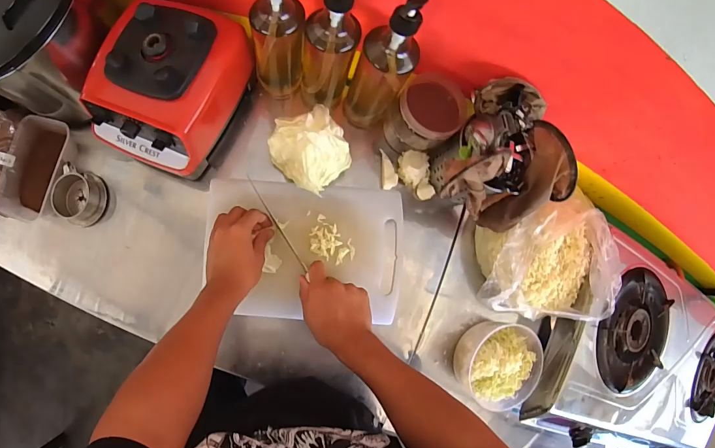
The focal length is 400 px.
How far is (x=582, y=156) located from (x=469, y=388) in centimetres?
40.1

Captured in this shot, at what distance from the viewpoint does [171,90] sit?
43.9 centimetres

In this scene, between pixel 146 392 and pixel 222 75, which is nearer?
pixel 146 392

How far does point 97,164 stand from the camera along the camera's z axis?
1.985 ft

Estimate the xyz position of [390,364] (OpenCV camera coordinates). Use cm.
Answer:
(4.5, 17.5, 48.4)

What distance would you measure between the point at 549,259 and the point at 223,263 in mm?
483

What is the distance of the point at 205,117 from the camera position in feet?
1.646

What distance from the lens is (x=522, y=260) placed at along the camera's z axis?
51.6 centimetres

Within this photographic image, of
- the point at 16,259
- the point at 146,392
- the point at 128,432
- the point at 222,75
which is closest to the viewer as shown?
the point at 128,432

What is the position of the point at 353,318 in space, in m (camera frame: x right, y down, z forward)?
(-0.003, 0.124, 0.525)

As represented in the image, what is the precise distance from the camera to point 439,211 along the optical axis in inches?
30.10

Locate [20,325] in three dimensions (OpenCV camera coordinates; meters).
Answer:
(-1.376, 0.406, 1.184)

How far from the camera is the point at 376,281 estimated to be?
2.038ft

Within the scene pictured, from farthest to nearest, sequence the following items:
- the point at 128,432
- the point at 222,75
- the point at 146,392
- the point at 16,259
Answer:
the point at 16,259
the point at 222,75
the point at 146,392
the point at 128,432

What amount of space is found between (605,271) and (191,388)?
0.602 metres

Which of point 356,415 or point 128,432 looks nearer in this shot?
point 128,432

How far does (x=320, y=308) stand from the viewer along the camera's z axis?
1.752ft

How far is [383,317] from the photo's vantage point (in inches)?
24.30

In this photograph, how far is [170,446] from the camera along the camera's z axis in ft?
0.952

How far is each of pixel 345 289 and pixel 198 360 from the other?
22.5 cm

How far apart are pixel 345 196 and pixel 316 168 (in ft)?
0.276

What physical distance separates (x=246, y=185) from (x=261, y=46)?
22.5cm
